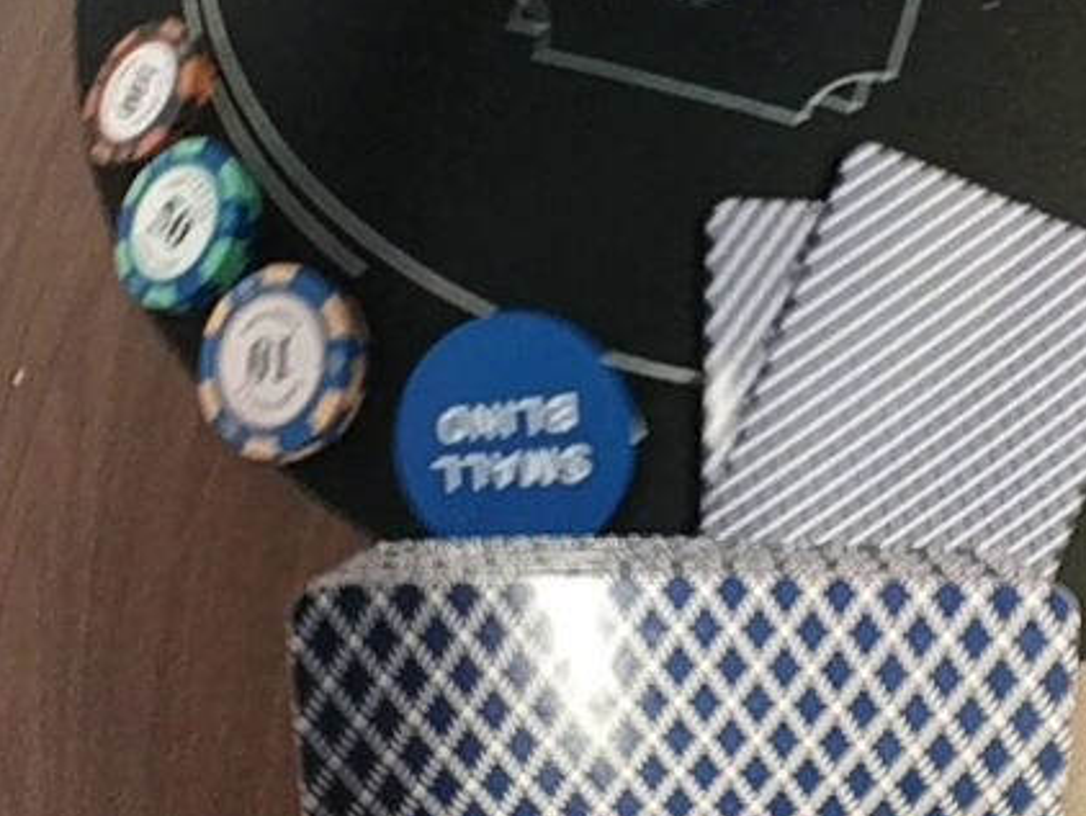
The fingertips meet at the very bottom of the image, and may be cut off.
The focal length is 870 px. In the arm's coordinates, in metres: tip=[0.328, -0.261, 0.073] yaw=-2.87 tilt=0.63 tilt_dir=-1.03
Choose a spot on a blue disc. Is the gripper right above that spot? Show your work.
Blue disc: at (513, 415)
Spot straight below the gripper: (685, 794)
Offset right in the image ≈ -0.043 m
Offset up in the image ≈ 0.051 m
Image right, in the arm's axes = (cos(yaw), sin(yaw)) = (cos(-2.87), sin(-2.87)) = (-0.963, -0.268)
Image up, in the arm's axes = (-sin(yaw), cos(yaw)) = (0.268, -0.963)
Move = offset right × image right + offset up × image up = -0.043 × (-0.963, -0.268) + 0.051 × (0.268, -0.963) = (0.055, -0.038) m
Goal = tip + move = (0.328, -0.261) + (0.055, -0.038) = (0.383, -0.299) m
Distance to move = √(0.055² + (-0.038)²) = 0.067 m
Lined up (within 0.02 m)? 0.067 ≥ 0.02, so no
